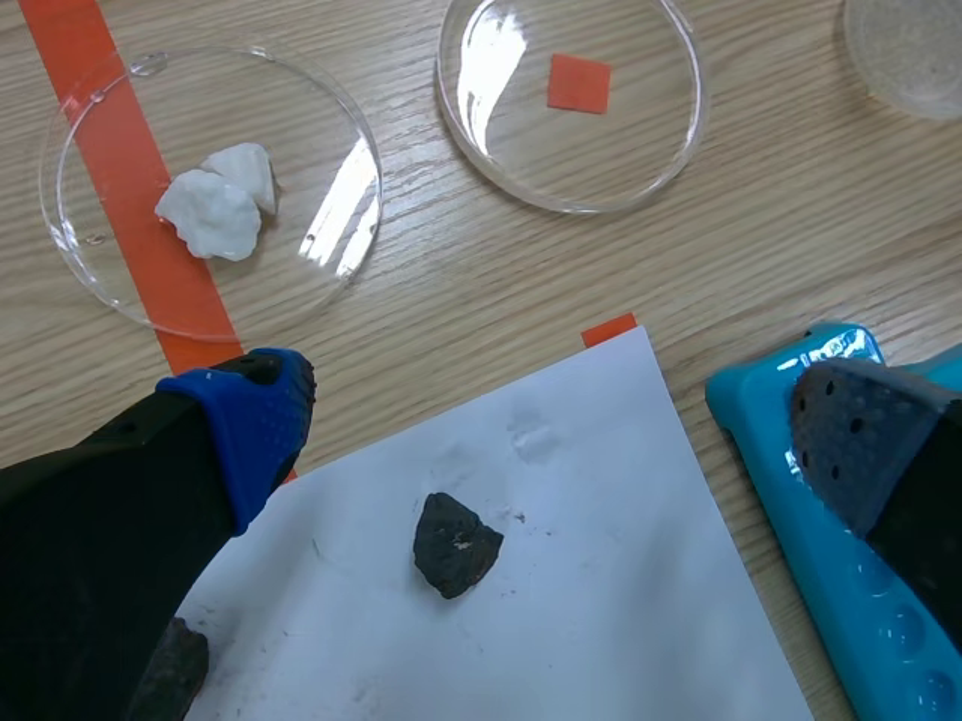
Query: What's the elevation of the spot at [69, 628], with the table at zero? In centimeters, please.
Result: Its height is 11.0 cm.
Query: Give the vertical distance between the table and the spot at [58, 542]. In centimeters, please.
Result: Its height is 11.3 cm.
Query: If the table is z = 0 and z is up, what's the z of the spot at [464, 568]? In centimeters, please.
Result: It's 1.5 cm up.
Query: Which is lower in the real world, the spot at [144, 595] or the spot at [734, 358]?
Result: It's the spot at [734, 358].
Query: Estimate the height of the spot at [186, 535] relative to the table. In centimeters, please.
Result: Its height is 9.3 cm.
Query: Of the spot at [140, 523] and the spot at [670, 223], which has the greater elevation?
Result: The spot at [140, 523] is higher.
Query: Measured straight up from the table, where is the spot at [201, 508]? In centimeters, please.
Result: It's 9.0 cm up.
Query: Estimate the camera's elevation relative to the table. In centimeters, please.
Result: The camera is at 18.0 cm.
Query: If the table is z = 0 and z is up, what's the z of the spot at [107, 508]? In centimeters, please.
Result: It's 10.7 cm up.
